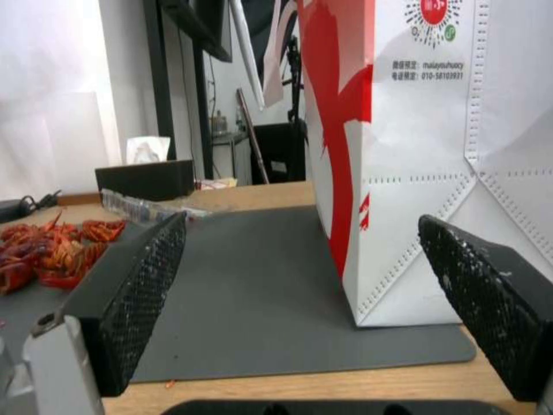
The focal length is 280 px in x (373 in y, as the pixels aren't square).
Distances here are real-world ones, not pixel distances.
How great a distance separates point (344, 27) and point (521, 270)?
19.2 cm

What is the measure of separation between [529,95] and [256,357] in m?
0.25

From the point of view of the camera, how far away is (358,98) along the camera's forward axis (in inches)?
8.34

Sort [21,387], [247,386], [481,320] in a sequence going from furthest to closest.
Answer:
1. [247,386]
2. [481,320]
3. [21,387]

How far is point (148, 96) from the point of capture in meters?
1.00

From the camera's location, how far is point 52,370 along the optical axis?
6.1 centimetres

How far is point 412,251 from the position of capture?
0.22m

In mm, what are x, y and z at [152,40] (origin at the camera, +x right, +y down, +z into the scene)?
(-413, -408, 903)

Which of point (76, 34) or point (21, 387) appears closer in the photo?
point (21, 387)

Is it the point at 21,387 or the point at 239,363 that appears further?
the point at 239,363

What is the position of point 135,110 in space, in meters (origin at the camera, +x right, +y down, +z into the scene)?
(-0.477, -0.238, 0.918)

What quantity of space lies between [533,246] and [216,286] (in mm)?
298

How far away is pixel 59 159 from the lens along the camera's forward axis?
0.81m

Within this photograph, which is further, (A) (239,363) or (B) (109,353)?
(A) (239,363)

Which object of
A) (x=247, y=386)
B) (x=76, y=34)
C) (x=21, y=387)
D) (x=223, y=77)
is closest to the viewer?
(x=21, y=387)

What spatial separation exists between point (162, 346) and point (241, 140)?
6.644 ft

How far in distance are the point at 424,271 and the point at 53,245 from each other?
0.50 meters

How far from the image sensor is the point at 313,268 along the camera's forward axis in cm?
34.3

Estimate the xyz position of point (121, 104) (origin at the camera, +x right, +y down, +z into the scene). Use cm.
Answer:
(-48.3, -23.6, 84.9)

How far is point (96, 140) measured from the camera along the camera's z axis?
78.3 cm

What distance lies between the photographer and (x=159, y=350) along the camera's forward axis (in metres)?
0.24

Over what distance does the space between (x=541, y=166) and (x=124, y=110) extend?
96.3 centimetres

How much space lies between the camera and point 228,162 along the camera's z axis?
1.93 meters
